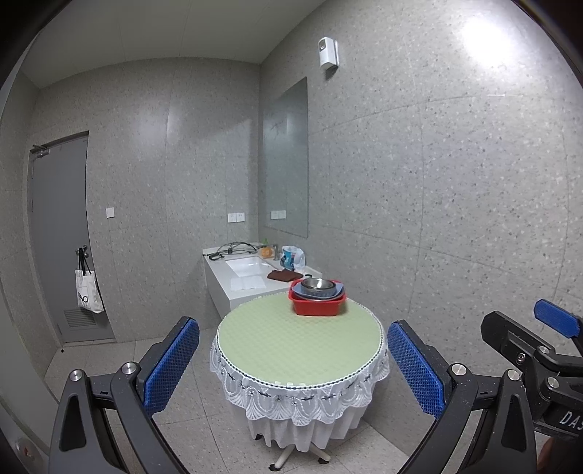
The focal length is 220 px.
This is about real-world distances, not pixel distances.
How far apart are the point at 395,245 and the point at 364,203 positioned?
0.289m

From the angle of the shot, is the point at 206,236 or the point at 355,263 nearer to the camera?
the point at 355,263

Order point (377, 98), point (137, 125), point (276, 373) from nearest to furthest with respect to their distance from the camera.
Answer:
point (276, 373) < point (377, 98) < point (137, 125)

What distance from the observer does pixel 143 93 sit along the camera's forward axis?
1588mm

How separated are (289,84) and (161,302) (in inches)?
99.09

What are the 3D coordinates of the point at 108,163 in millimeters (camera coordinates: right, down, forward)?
(-1888, -937, 1638)

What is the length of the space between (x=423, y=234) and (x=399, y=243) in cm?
14.0

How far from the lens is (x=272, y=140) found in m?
2.002

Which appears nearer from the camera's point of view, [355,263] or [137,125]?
[355,263]

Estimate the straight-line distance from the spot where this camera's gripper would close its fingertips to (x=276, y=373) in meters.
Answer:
0.643

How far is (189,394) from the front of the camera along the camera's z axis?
56.68 inches

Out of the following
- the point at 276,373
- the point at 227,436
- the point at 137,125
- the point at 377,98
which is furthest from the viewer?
the point at 137,125

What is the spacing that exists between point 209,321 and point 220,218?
1188 millimetres

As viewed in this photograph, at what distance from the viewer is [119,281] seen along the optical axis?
1.964 m

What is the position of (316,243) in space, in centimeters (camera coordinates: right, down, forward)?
(13.3, -9.3, 162.8)

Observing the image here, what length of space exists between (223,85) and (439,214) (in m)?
2.463

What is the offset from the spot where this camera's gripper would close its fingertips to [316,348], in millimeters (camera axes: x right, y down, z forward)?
(72, 297, 677)

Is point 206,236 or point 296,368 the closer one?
point 296,368

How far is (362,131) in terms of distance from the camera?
1088 millimetres

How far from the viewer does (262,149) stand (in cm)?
222.8

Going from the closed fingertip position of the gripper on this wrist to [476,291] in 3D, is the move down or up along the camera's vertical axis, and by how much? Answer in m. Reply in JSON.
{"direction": "down", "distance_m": 0.096}

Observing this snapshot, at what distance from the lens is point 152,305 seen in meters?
2.191

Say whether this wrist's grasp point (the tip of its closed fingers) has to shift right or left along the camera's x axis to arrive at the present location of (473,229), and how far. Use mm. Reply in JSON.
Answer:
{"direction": "right", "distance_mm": 654}

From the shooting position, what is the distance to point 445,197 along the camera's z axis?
2.540 feet

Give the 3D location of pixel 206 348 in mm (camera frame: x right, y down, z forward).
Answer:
(-866, 882, 2020)

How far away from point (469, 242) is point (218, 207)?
2.235 m

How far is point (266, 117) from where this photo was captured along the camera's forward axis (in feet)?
6.782
